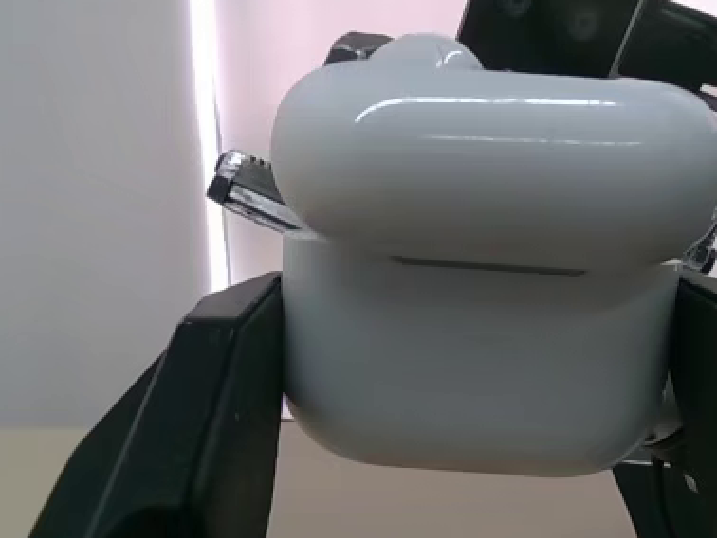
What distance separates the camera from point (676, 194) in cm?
7.4

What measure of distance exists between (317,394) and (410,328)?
0.015 m

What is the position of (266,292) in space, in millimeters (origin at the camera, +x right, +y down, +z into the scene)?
(-11, 3, 92)

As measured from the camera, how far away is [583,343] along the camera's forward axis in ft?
0.285

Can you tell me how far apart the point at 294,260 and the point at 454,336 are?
2.1 cm

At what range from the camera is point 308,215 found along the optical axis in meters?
0.082

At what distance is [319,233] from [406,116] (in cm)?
1.7

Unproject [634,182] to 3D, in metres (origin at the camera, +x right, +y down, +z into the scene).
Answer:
(0.028, -0.009, 0.073)

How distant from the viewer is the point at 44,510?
6.4cm

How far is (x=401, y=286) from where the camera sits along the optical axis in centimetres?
8.8

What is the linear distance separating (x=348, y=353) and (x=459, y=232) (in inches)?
0.88

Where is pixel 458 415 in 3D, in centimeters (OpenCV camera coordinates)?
(1.2, 1.8, 9.1)

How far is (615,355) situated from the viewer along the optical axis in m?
0.086

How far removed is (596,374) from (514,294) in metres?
0.014

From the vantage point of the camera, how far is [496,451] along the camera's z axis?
0.091 m

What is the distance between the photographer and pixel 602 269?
82 mm

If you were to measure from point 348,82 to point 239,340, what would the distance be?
0.096 ft

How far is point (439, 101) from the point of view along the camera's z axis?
76 millimetres
